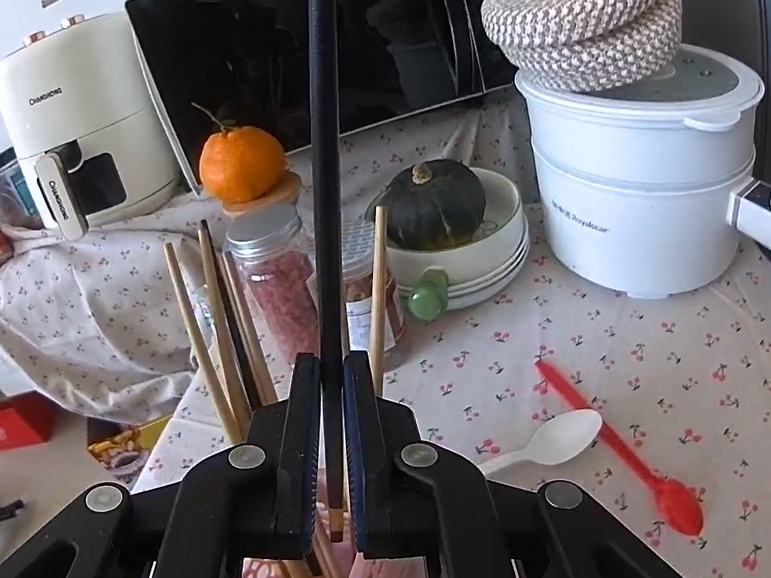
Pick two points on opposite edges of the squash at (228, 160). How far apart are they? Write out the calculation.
True span ≈ 8.2 cm
Edge pixels: (201, 151), (280, 179)
Span in the image = sqrt((280 - 201)^2 + (179 - 151)^2) = 84 px
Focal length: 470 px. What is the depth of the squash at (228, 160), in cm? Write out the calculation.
Distance from the camera = focal length * true span / span in the image = 470 * 8.2 / 84 = 45.9 cm
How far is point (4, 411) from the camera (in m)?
0.78
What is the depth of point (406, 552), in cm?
6.5
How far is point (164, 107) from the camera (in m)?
0.50
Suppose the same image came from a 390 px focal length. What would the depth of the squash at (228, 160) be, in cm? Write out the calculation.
Distance from the camera = focal length * true span / span in the image = 390 * 8.2 / 84 = 38.1 cm
